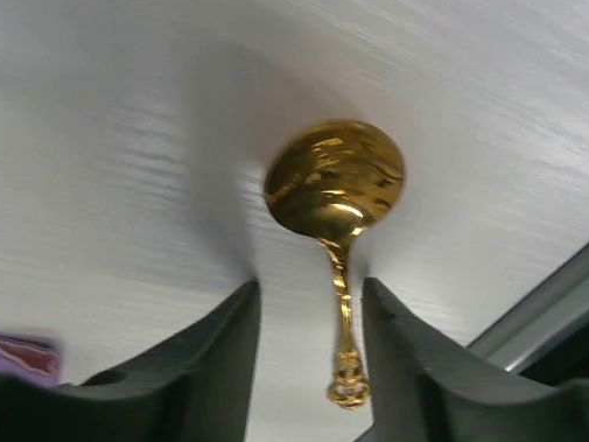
[request] quick q: the spot at pixel (x=554, y=42) under 2 in from the cam? (Y/N)
[reply] N
[request] Say which is more distant from the camera: the spot at pixel (x=247, y=124) or the spot at pixel (x=2, y=364).
[reply] The spot at pixel (x=2, y=364)
[request] For this image, is the camera closer to the spot at pixel (x=5, y=21) or not, when compared with the spot at pixel (x=272, y=255)? (Y/N)
[reply] Y
[request] Is the spot at pixel (x=411, y=258) less than 2.8 in out from the lens? (Y/N)
[reply] N
[request] The spot at pixel (x=74, y=323) — depth, in inches? A rough figure will do.
[reply] Around 6 in
